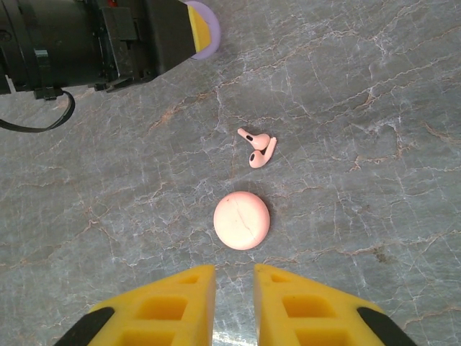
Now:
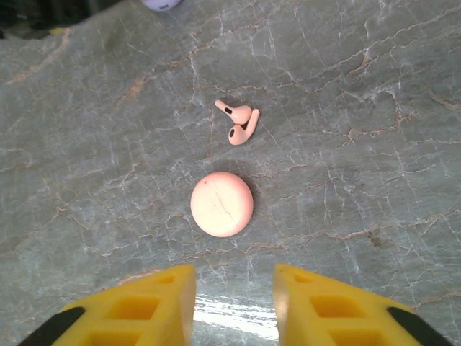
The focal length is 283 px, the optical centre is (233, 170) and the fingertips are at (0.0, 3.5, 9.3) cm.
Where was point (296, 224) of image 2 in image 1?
[308, 240]
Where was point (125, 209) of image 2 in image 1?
[152, 223]
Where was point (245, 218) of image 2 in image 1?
[263, 233]
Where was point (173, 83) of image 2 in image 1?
[200, 112]
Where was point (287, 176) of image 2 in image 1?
[300, 196]
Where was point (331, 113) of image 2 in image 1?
[340, 142]
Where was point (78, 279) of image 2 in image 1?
[105, 287]
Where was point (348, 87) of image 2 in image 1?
[354, 120]
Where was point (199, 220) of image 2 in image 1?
[220, 234]
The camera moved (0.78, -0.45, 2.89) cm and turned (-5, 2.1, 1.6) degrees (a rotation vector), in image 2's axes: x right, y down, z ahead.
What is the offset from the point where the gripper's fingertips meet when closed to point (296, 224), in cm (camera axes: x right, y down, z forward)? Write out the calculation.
Match in image 1: (308, 240)
Lens distortion: small
Corrected for the turn = (308, 240) rotated by (5, -2.1, -1.6) degrees = (297, 212)
Parallax in y = 212 - 224 = -12 px
Pixels from centre = 212 - 170 = 42 px
Depth = (focal length * move down - pixels from centre * move ahead) / parallax = (283 * (-0.45) - 42 * 2.89) / (-12) = (-127.35 - 121.38) / (-12) = -248.73 / (-12) = 20.7 cm
Right of the camera = (x - centre x) * depth / focal length = (296 - 233) * 20.7 / 283 = 4.6 cm
Down from the camera = (y - centre y) * depth / focal length = (224 - 170) * 20.7 / 283 = 3.9 cm
Offset = (right, down, depth) - fingertips = (4.6, 3.9, 20.7) - (0.0, 3.5, 9.3) = (4.6, 0.4, 11.4) cm
Would closing now pinch that exact spot? no
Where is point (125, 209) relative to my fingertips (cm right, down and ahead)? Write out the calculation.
Match in image 1: (152, 223)
Lens distortion: small
Corrected for the turn = (152, 223) rotated by (5, -2.1, -1.6) degrees = (143, 201)
Parallax in x = 143 - 125 = 18 px
Pixels from centre = 143 - 233 = -90 px
Depth = (focal length * move right - pixels from centre * move ahead) / parallax = (283 * 0.78 - (-90) * 2.89) / 18 = (220.74 - (-260.1)) / 18 = 480.84 / 18 = 26.7 cm
Right of the camera = (x - centre x) * depth / focal length = (125 - 233) * 26.7 / 283 = -10.2 cm
Down from the camera = (y - centre y) * depth / focal length = (209 - 170) * 26.7 / 283 = 3.7 cm
Offset = (right, down, depth) - fingertips = (-10.2, 3.7, 26.7) - (0.0, 3.5, 9.3) = (-10.2, 0.2, 17.4) cm
Would closing now pinch that exact spot? no
